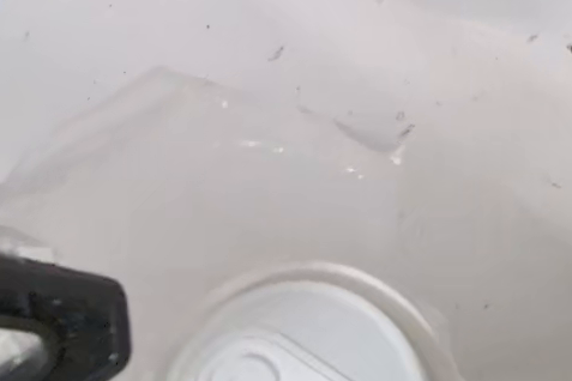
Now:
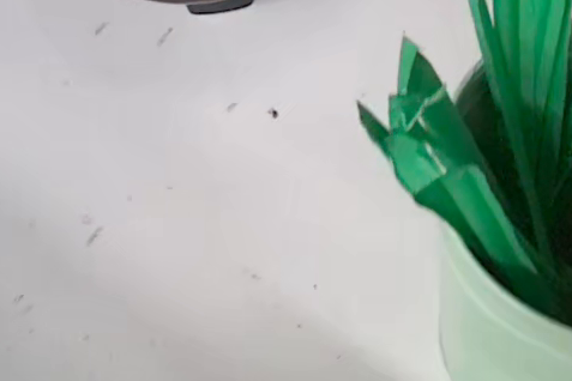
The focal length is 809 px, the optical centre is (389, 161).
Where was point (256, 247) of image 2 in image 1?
[556, 160]
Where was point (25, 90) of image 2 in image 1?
[344, 3]
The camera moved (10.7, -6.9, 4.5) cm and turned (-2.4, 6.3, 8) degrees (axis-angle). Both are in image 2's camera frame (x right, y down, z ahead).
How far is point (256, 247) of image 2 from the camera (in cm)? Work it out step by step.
In image 1: (556, 160)
Lens distortion: small, but non-square pixels can throw off triangulation
Depth: about 40.7 cm
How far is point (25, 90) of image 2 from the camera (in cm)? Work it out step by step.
In image 1: (344, 3)
Lens distortion: small, but non-square pixels can throw off triangulation
Depth: about 45.8 cm
